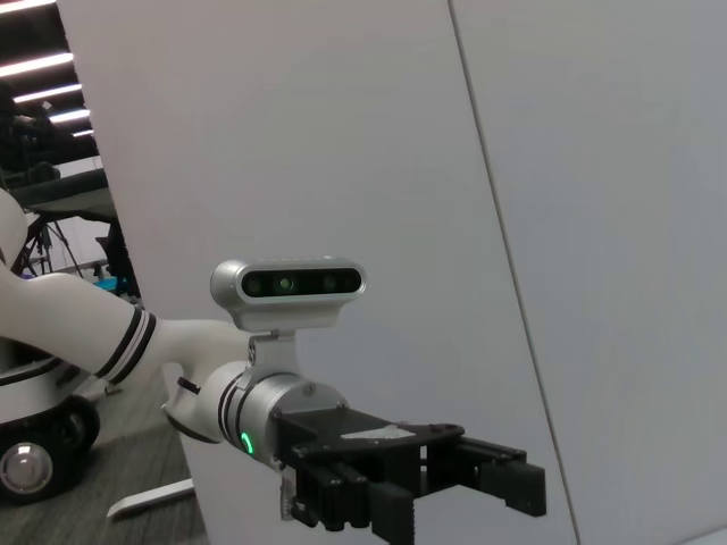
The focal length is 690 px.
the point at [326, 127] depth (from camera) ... 73.1 cm
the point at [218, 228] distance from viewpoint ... 71.7 cm
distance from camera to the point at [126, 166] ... 69.9 cm
